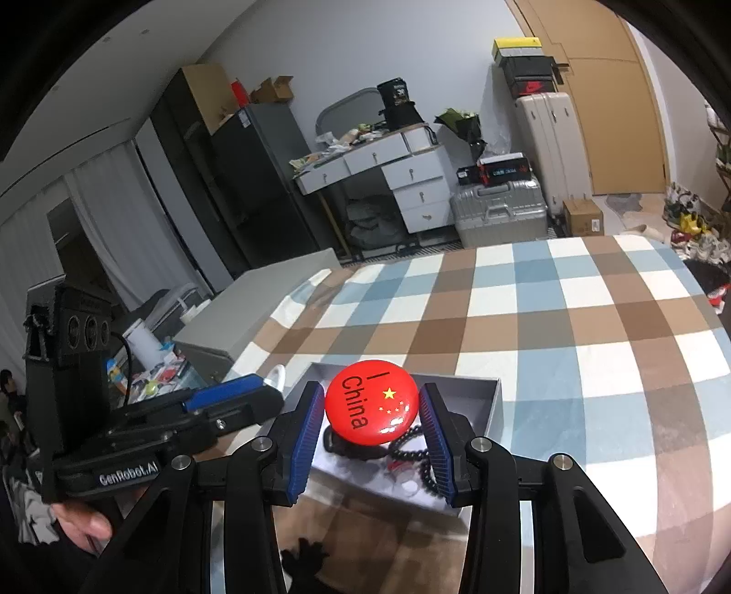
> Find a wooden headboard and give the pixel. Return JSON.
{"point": null}
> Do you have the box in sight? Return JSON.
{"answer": true}
